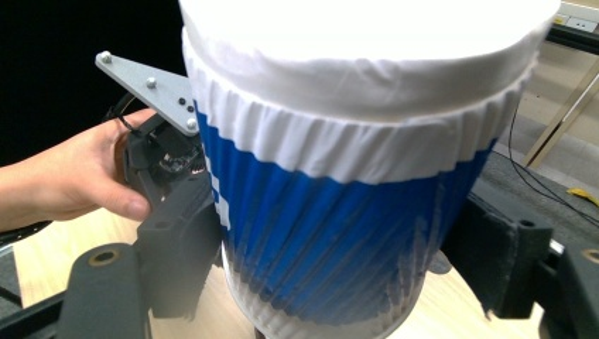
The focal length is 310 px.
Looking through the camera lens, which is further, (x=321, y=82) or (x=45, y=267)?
(x=45, y=267)

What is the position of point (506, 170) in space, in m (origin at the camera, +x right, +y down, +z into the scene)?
(1.008, 0.006, 1.482)

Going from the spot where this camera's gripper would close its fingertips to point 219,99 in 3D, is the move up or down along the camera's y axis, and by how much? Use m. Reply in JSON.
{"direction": "up", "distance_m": 0.018}

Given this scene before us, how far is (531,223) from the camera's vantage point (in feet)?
0.225

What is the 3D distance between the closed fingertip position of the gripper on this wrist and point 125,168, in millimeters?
182

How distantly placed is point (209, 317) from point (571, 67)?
155.6cm

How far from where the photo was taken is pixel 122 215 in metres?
0.214

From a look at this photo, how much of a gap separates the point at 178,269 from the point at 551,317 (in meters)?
0.081

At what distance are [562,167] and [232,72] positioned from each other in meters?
1.877

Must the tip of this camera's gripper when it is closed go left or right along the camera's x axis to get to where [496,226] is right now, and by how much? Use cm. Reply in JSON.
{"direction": "right", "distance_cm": 3.7}

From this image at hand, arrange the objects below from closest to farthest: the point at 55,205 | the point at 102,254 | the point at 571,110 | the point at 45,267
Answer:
the point at 102,254 < the point at 55,205 < the point at 45,267 < the point at 571,110

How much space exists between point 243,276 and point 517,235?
6.4 cm

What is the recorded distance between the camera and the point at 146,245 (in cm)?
6.5

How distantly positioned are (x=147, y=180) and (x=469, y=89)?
8.60 inches

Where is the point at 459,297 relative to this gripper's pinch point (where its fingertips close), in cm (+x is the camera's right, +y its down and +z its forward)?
(22.2, 17.8, 32.6)

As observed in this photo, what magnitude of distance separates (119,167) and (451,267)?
46.8 cm

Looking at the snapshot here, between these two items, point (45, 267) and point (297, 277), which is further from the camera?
point (45, 267)

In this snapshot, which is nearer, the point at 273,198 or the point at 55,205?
the point at 273,198

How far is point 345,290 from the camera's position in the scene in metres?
0.068

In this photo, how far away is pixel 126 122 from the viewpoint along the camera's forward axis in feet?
0.754

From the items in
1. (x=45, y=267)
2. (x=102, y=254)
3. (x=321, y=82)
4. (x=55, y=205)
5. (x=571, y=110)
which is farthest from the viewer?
(x=571, y=110)

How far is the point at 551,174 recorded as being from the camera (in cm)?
145.6

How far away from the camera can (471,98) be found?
0.144 feet

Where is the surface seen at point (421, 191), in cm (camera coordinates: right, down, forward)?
(2.1, 0.4, 5.2)

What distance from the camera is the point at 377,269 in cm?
6.4

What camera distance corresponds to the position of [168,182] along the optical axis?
23.0 centimetres

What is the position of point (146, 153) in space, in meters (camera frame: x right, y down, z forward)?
(-0.111, -0.011, 0.222)
